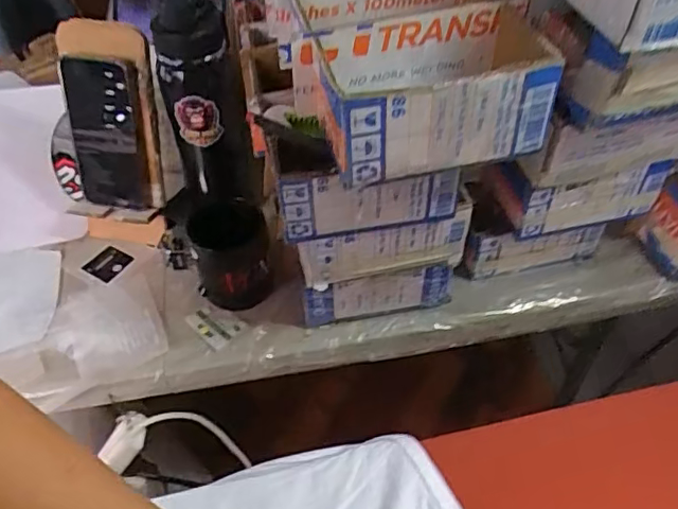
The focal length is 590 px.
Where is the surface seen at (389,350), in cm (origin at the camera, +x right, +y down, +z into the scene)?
(5.5, 10.5, 64.3)

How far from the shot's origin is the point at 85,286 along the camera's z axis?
694 millimetres

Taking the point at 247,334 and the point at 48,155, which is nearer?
the point at 247,334

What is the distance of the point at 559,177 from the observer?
21.11 inches

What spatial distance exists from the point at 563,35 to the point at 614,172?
151 mm

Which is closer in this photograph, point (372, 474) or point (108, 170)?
point (372, 474)

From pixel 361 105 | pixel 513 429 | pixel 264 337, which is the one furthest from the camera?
pixel 264 337

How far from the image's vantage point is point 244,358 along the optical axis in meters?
0.611

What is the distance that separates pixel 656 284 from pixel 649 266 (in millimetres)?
30

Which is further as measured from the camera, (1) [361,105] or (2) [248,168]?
(2) [248,168]

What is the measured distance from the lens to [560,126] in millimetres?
486

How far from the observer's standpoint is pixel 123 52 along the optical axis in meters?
0.631

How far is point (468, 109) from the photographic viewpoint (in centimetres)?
38.7

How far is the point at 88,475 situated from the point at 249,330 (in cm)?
32.8

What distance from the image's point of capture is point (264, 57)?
0.567m

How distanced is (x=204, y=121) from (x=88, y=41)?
0.503ft

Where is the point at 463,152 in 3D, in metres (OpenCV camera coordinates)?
(0.087, -0.071, 0.411)

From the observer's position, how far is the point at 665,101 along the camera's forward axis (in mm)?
462

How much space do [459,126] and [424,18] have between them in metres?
0.093

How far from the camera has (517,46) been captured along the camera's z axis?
0.493 metres

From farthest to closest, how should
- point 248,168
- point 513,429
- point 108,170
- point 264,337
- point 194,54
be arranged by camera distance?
1. point 108,170
2. point 248,168
3. point 264,337
4. point 194,54
5. point 513,429

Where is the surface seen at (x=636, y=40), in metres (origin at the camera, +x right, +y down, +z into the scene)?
(0.196, -0.141, 0.388)

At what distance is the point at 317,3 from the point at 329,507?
0.371m
